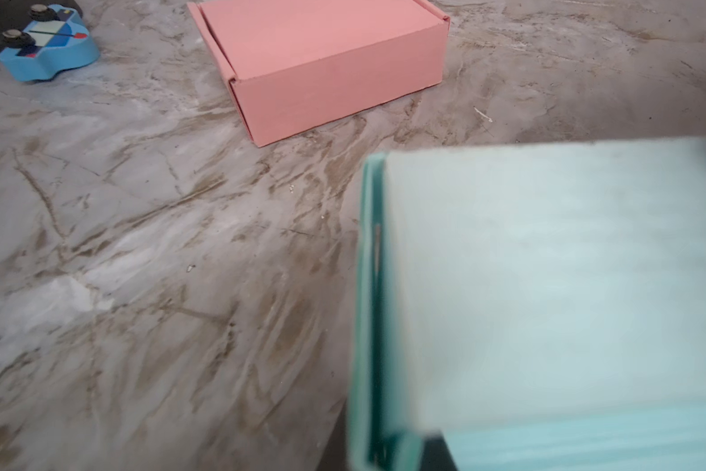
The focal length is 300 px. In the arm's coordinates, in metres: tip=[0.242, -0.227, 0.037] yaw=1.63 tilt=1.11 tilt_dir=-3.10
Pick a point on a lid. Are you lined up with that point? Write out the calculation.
Lid: at (278, 28)
Spot straight below the gripper: (379, 413)
Error right in the picture ≈ -0.067 m
Error up in the picture ≈ 0.197 m
Picture right, in the arm's axes = (cos(yaw), sin(yaw)) = (cos(1.63), sin(1.63)) = (-0.059, 0.998)
Picture up, in the arm's axes = (-sin(yaw), cos(yaw)) = (-0.998, -0.059)
Move = error right × picture right + error up × picture up = -0.067 × (-0.059, 0.998) + 0.197 × (-0.998, -0.059) = (-0.193, -0.078) m
New position = tip + move = (0.242, -0.227) + (-0.193, -0.078) = (0.049, -0.305) m
Length of the move = √((-0.193)² + (-0.078)²) = 0.208 m
Lined up (within 0.02 m)? 0.208 ≥ 0.02, so no
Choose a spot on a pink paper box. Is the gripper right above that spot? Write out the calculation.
Pink paper box: at (319, 49)
Spot straight below the gripper: (379, 413)
Error right in the picture ≈ -0.038 m
Error up in the picture ≈ 0.175 m
Picture right, in the arm's axes = (cos(yaw), sin(yaw)) = (cos(1.63), sin(1.63)) = (-0.059, 0.998)
Picture up, in the arm's axes = (-sin(yaw), cos(yaw)) = (-0.998, -0.059)
Move = error right × picture right + error up × picture up = -0.038 × (-0.059, 0.998) + 0.175 × (-0.998, -0.059) = (-0.172, -0.048) m
New position = tip + move = (0.242, -0.227) + (-0.172, -0.048) = (0.070, -0.275) m
Length of the move = √((-0.172)² + (-0.048)²) = 0.179 m
Lined up (within 0.02 m)? 0.179 ≥ 0.02, so no
